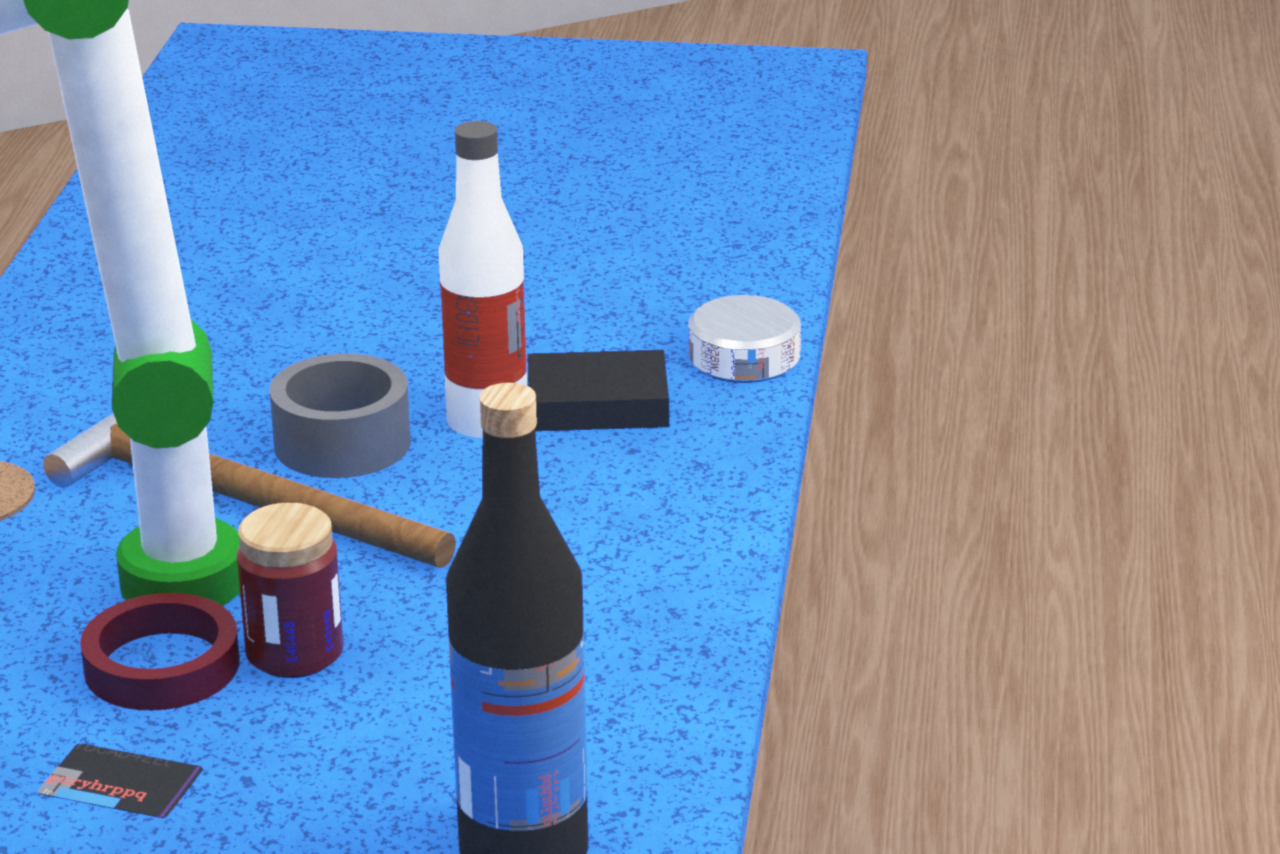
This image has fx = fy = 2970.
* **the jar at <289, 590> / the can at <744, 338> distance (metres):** 0.50
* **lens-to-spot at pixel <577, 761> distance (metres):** 1.69
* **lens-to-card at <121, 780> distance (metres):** 1.80
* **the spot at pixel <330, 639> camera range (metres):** 1.89
